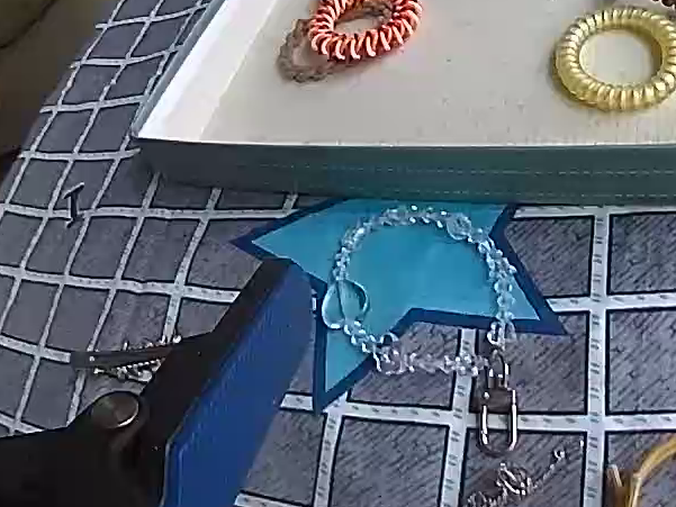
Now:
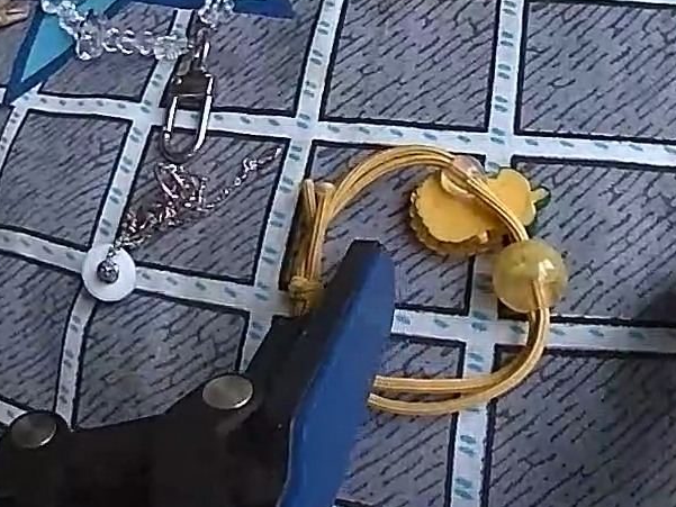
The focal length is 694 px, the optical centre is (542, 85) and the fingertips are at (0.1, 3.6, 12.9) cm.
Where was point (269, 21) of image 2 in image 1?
[547, 339]
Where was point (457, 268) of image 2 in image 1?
out of view
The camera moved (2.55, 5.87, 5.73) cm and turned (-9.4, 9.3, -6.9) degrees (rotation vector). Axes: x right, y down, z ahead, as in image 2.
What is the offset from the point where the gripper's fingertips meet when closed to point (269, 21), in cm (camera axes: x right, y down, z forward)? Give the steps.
Same point in image 1: (547, 339)
Lens distortion: too large to triangulate
Depth ≈ 15.9 cm
Right of the camera ≈ -6.7 cm
Down from the camera ≈ -1.5 cm
Offset = (right, down, depth) - fingertips = (-6.7, -1.5, 15.9) - (0.1, 3.6, 12.9) = (-6.8, -5.1, 3.0) cm
If I closed now, would that point be between the fingertips? no
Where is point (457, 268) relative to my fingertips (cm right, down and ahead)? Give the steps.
Same point in image 1: out of view, so can't triangulate
Depth ≈ 12.7 cm
Right of the camera ≈ -1.6 cm
Down from the camera ≈ 3.5 cm
Offset = (right, down, depth) - fingertips = (-1.6, 3.5, 12.7) - (0.1, 3.6, 12.9) = (-1.7, -0.1, -0.2) cm
If I closed now, would that point be between the fingertips? yes
